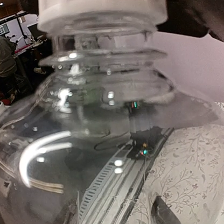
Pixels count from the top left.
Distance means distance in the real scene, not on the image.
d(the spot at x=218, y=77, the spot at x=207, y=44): 0.4 feet
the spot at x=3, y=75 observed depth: 7.6 feet
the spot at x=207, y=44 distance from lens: 1.8 feet
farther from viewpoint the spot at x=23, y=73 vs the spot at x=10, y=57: the spot at x=23, y=73
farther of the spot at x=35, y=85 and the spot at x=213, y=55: the spot at x=35, y=85
